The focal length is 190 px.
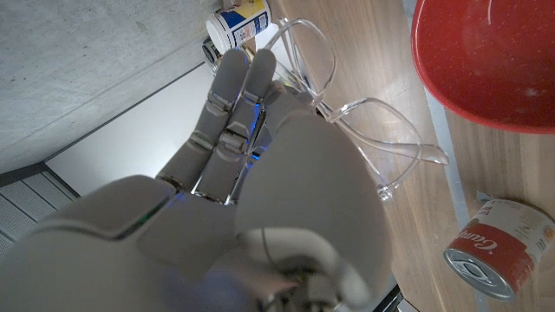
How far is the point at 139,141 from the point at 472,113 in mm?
2313

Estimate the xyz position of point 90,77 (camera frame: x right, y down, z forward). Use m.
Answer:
(-0.835, -0.350, 0.876)

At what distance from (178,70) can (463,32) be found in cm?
192.1

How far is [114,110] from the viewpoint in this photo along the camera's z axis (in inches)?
63.09

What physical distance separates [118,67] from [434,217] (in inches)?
52.61

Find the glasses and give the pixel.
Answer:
[364, 113]

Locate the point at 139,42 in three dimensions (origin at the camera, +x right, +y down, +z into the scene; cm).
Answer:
(-58.7, -47.8, 83.8)

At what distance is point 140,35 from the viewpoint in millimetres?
797

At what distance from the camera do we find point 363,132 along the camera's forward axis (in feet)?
1.38

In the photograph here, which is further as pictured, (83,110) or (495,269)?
(83,110)

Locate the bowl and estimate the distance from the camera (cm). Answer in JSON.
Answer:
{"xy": [494, 60], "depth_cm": 19.0}

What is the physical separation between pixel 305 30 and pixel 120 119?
209.7 centimetres

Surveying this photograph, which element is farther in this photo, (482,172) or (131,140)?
(131,140)

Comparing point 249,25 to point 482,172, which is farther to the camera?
point 249,25

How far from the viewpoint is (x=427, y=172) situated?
0.34 metres

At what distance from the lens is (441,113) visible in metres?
0.27

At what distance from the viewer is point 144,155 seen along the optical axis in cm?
194.9

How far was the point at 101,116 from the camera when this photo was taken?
1533mm

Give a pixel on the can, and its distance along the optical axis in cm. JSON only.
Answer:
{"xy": [498, 247], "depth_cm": 22.6}

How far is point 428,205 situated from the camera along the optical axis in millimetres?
386
